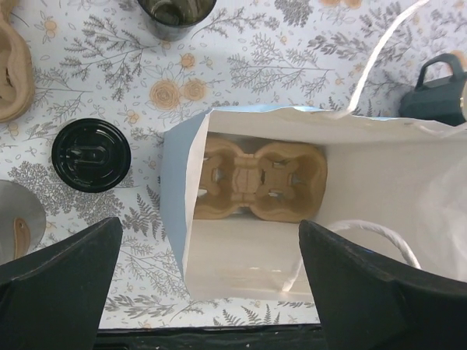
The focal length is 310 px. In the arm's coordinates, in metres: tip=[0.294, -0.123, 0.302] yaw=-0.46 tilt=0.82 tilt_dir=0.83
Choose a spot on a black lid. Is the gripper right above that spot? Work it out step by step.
Black lid: pixel (90, 151)
Going straight down, the gripper lands at: (155, 182)
Error right in the picture ≈ -0.080 m
Error up in the picture ≈ 0.042 m
Picture right, in the arm's axes = (cos(yaw), sin(yaw)) = (cos(-0.46), sin(-0.46)) = (0.896, -0.444)
Picture up, in the arm's axes = (-sin(yaw), cos(yaw)) = (0.444, 0.896)
Move = error right * picture right + error up * picture up = -0.080 * (0.896, -0.444) + 0.042 * (0.444, 0.896) = (-0.053, 0.073) m
New position = tip + move = (0.294, -0.123) + (-0.053, 0.073) = (0.241, -0.050) m
Length of the move = sqrt((-0.053)^2 + 0.073^2) = 0.090 m
Lined up (within 0.02 m)? 0.090 >= 0.02, so no
